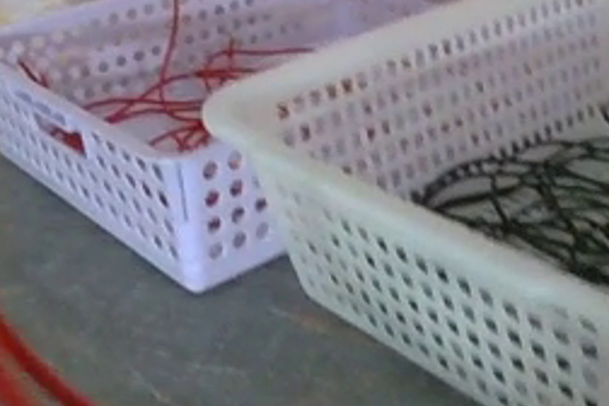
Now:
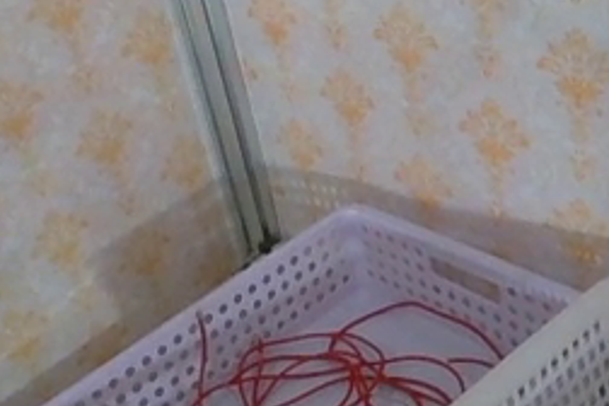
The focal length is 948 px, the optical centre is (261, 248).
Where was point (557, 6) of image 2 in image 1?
out of view
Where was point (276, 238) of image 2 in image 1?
hidden
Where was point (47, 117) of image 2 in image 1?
out of view
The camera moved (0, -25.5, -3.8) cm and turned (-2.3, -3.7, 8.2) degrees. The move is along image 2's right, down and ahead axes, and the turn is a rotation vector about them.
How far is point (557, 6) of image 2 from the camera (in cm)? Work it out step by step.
Same point in image 1: out of view, so can't triangulate
Estimated depth: about 57.4 cm
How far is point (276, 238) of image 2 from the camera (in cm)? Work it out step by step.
Same point in image 1: hidden, so can't triangulate
Estimated depth: about 95.4 cm
